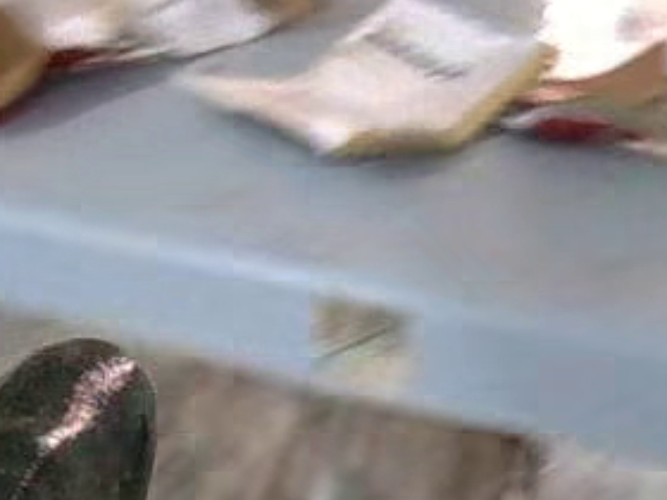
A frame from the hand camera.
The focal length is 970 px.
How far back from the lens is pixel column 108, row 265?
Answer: 374 millimetres
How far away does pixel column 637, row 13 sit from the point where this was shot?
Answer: 507 millimetres
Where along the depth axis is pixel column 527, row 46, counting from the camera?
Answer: 472 millimetres
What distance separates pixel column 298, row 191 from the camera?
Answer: 402 millimetres
